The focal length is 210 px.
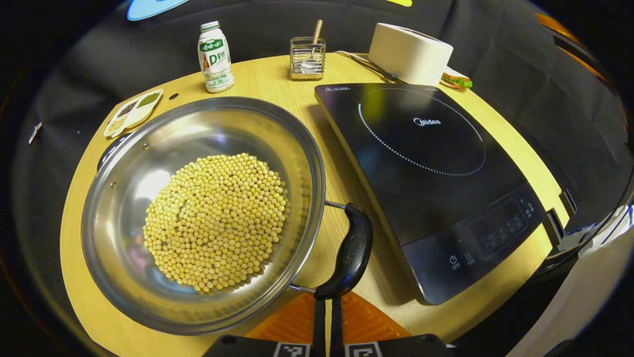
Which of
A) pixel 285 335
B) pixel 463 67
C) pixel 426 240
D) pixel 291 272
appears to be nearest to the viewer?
pixel 285 335

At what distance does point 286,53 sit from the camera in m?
0.582

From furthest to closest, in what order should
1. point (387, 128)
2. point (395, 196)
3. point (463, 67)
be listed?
point (463, 67), point (387, 128), point (395, 196)

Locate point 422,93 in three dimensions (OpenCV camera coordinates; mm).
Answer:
(184, -174, 310)

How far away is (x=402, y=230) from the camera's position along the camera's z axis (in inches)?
6.32

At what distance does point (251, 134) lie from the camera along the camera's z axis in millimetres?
243

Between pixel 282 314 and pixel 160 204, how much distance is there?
0.708ft

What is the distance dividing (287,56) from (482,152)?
0.594 meters

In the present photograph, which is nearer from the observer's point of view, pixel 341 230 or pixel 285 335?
pixel 285 335

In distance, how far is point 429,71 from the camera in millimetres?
373

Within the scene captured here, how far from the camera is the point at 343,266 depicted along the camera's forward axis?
0.111m

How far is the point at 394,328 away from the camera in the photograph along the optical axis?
0.070 metres

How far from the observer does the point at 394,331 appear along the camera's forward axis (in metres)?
0.067

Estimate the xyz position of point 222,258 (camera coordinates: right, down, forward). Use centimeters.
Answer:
(-9.3, 8.6, 17.6)

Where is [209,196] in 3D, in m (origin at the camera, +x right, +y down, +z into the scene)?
(-0.124, 0.021, 0.218)

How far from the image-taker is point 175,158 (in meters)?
0.234

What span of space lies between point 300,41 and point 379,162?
0.424 meters

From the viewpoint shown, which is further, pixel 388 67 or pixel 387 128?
pixel 388 67

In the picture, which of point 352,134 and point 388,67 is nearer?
point 352,134

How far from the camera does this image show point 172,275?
15.8cm

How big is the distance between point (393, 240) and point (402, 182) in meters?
0.066

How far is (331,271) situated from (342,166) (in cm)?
14.9

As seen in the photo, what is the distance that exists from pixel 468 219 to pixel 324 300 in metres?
0.163
